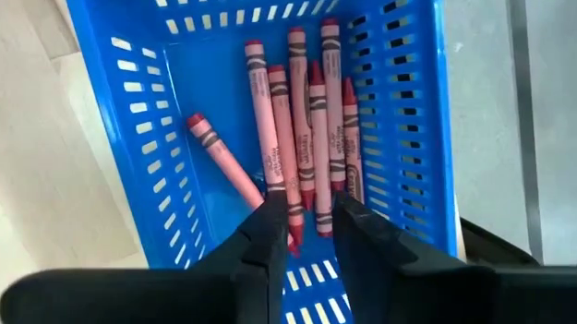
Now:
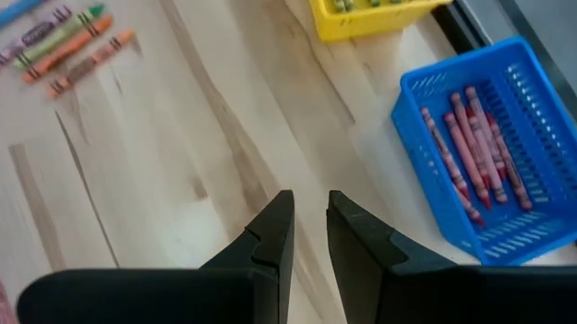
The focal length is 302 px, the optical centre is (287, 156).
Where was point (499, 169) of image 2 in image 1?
[335, 183]
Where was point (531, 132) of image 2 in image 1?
[394, 139]
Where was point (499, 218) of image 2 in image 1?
[315, 253]
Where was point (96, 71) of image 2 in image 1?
out of view
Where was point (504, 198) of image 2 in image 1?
[327, 230]
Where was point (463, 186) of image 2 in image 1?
hidden
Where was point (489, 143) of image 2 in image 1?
[332, 138]
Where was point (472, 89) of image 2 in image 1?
[333, 29]
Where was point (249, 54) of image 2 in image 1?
out of view
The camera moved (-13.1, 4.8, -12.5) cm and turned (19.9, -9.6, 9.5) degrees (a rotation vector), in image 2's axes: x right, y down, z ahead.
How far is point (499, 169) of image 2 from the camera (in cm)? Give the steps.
Match in image 1: (335, 183)
Lens distortion: small
With the camera's turn undone = (335, 183) rotated by (-19.9, 9.6, -9.5) degrees = (411, 286)
Shift in y = 286 − 169 = 117 px
Pixels from centre = 286 − 156 = 130 px
Depth = (focal length × move down − pixels from centre × move ahead) ÷ shift = (302 × 4.8 − 130 × (-12.5)) ÷ 117 = (1449.6 − (-1625)) ÷ 117 = 3074.6 ÷ 117 = 26.3 cm
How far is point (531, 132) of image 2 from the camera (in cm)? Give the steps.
Match in image 1: (394, 139)
Lens distortion: small
With the camera's turn undone = (394, 139) rotated by (-19.9, 9.6, -9.5) degrees = (464, 225)
Shift in y = 225 − 132 = 93 px
Pixels from centre = 225 − 156 = 69 px
Depth = (focal length × move down − pixels from centre × move ahead) ÷ shift = (302 × 4.8 − 69 × (-12.5)) ÷ 93 = (1449.6 − (-862.5)) ÷ 93 = 2312.1 ÷ 93 = 24.9 cm
